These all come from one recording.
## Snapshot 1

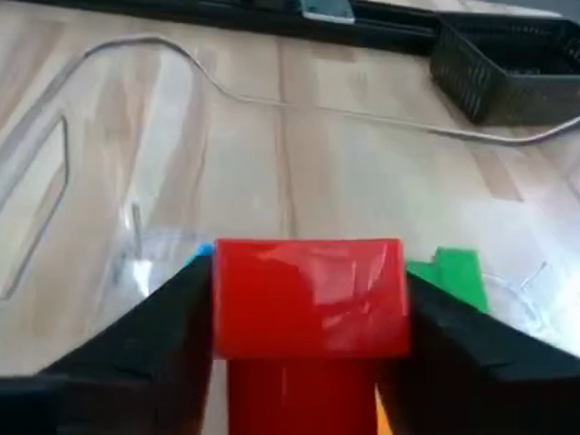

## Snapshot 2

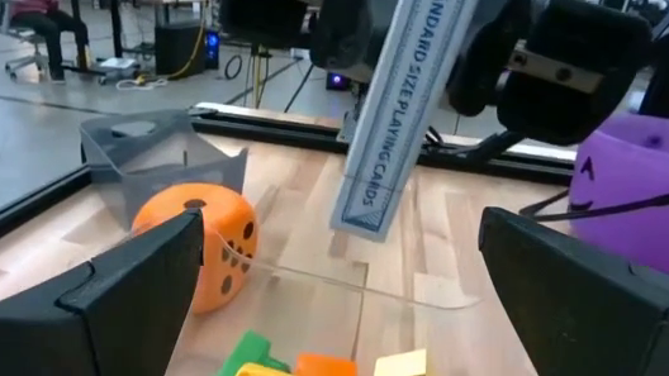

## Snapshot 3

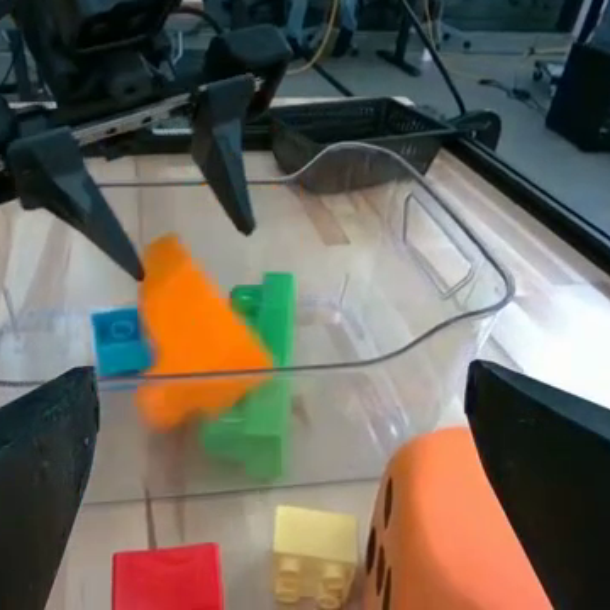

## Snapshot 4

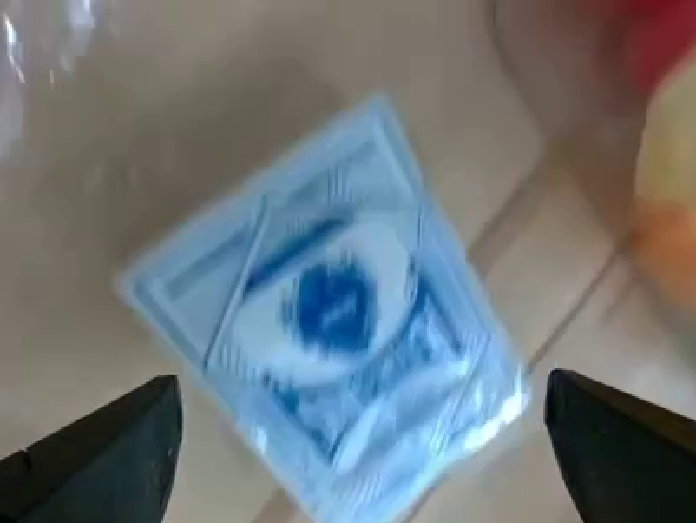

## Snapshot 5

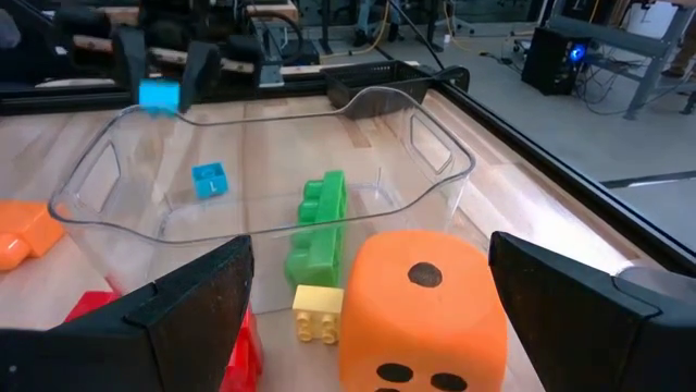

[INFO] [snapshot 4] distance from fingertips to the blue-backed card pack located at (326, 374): 1.1 cm.
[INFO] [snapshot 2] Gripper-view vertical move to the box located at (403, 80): Up.
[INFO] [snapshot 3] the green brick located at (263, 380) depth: 20.1 cm.
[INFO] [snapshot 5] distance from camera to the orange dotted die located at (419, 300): 17.2 cm.
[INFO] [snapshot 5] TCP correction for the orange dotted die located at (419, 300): Right by 2.5 cm / down by 5.3 cm.
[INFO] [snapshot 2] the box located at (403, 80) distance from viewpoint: 11.4 cm.
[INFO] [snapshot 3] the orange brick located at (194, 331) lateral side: Left.
